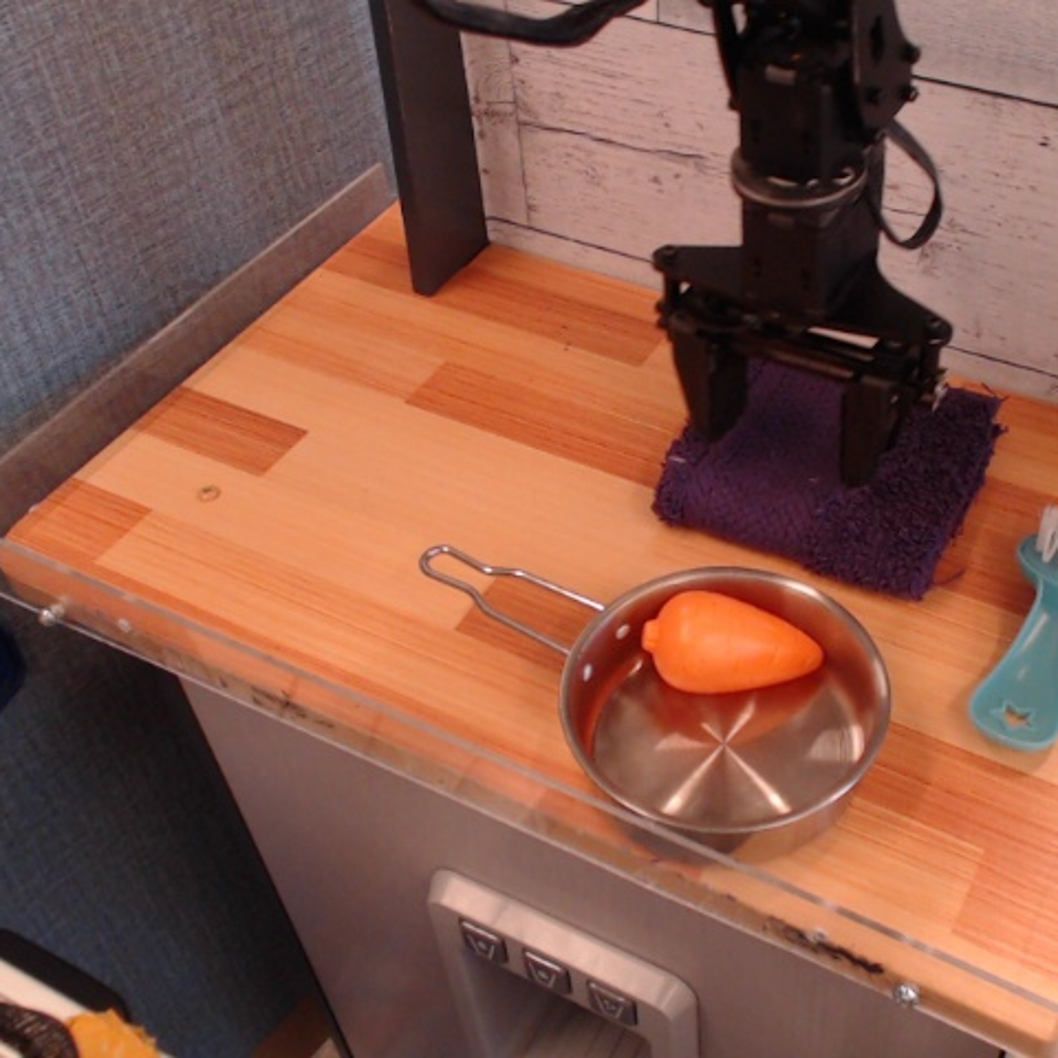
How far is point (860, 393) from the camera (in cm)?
41.7
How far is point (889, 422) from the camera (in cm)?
42.1
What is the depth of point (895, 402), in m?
0.420
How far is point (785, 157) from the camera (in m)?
0.377
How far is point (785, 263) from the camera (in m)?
0.402
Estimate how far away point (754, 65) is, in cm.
36.3
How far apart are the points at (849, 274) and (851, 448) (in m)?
0.056
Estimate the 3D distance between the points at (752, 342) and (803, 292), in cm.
3.8
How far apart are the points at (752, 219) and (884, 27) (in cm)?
6.7
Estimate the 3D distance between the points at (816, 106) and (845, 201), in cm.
3.1
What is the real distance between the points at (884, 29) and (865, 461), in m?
0.137
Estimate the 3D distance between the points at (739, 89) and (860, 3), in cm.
4.7
